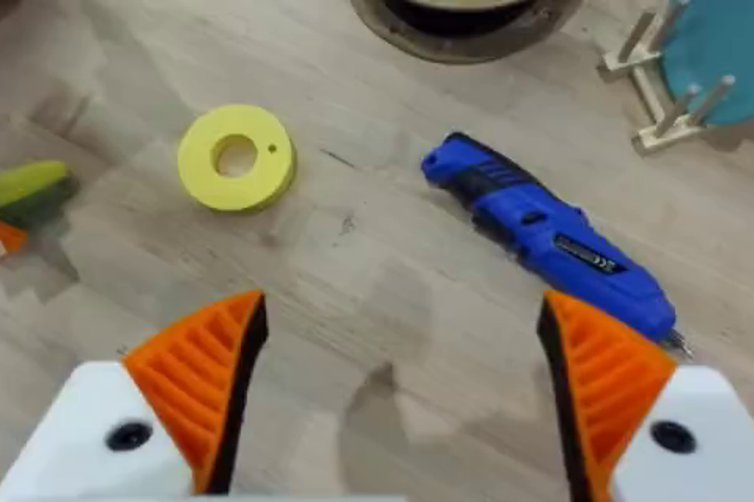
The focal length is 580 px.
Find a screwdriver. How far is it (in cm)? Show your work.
Pixel: (550, 244)
Edges: (430, 151), (674, 326)
Size in the image = √((674 - 430)² + (326 - 151)²) = 300 px
Physical size ≈ 20.4 cm
Depth = focal length × physical size / size in the image = 580 × 20.4 / 300 = 39.4 cm
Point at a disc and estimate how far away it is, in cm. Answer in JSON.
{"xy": [236, 155], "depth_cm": 45.7}
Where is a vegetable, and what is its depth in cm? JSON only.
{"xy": [21, 188], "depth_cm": 43.2}
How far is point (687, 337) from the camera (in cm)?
40.9
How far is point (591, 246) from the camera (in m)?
0.389
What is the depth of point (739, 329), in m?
0.409
